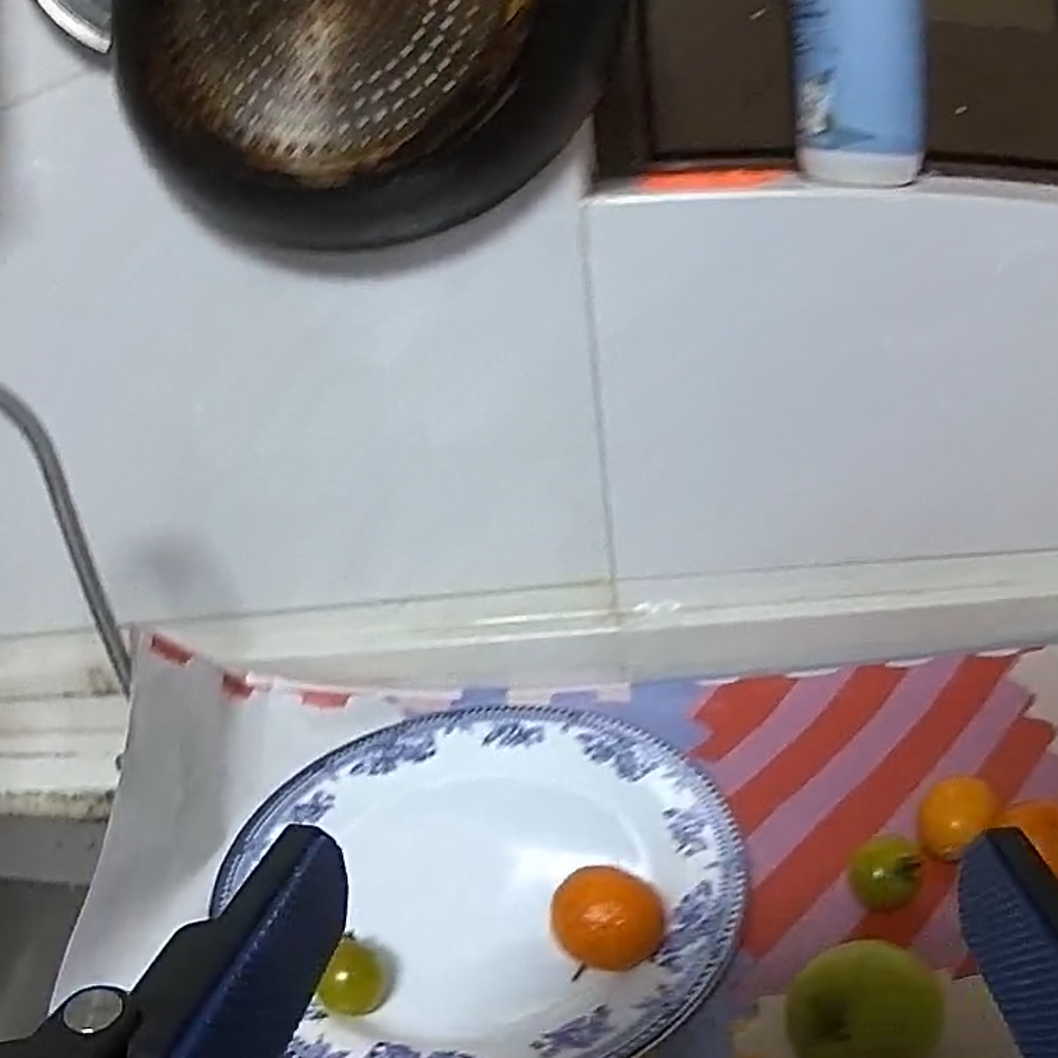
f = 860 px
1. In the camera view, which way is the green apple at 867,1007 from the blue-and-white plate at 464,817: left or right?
right
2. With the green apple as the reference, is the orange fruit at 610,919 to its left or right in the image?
left
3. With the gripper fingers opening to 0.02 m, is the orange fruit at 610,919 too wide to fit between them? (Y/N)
Y
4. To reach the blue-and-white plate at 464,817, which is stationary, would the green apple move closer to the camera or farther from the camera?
farther
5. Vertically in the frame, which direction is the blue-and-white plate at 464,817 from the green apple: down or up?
up
